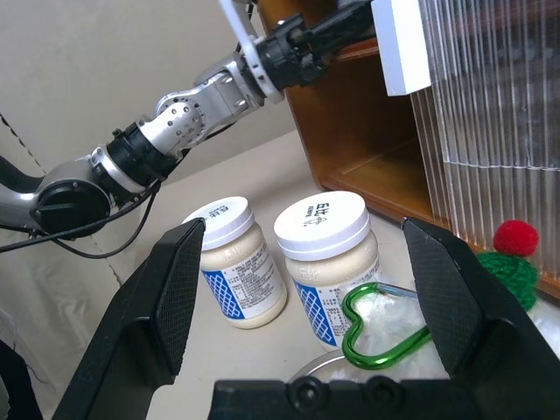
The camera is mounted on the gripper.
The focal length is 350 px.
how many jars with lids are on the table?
two jars
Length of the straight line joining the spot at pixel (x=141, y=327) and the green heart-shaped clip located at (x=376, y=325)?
Straight line: 8.4 centimeters.
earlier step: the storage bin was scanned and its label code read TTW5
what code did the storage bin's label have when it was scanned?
ttw5
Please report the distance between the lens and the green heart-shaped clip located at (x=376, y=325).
Close to 12.1 centimeters.
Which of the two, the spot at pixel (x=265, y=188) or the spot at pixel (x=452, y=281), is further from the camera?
That's the spot at pixel (x=265, y=188).
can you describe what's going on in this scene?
a gripper with black fingers is hovering over a pale tabletop holding some jars, a green heart-shaped metal clip and a few other small items. a jointed robot arm reaches in from the left, and a brown wooden cabinet with a clear ribbed panel stands at the back.
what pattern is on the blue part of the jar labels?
it's a criss-cross lattice of white lines on blue.
